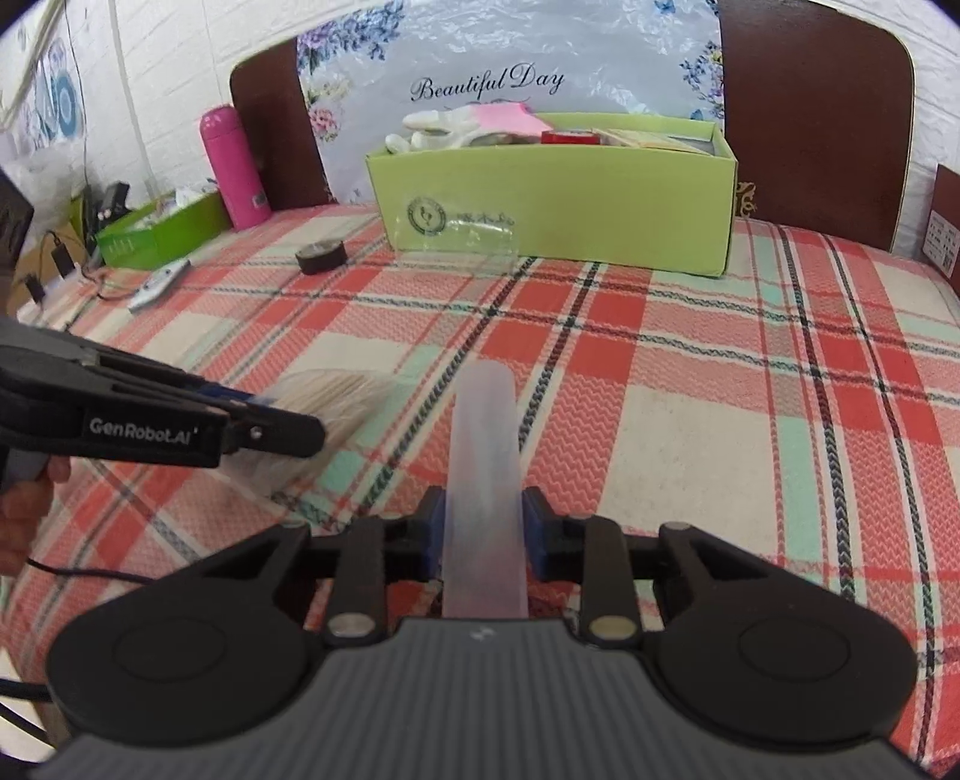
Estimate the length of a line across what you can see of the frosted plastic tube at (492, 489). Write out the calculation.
Real size ≈ 2.3 cm
Opposite edges: (447, 490), (520, 489)
Apparent size = √((520 - 447)² + (490 - 489)²) = 73 px
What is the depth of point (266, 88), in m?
0.469
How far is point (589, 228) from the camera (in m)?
0.296
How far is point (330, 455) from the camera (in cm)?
20.8
